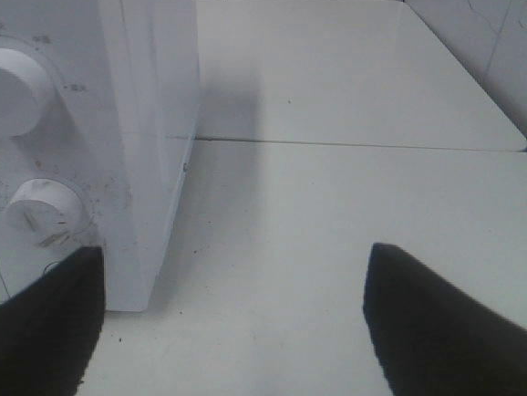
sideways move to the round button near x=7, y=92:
0.098 m left.
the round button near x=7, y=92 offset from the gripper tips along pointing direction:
0.100 m.
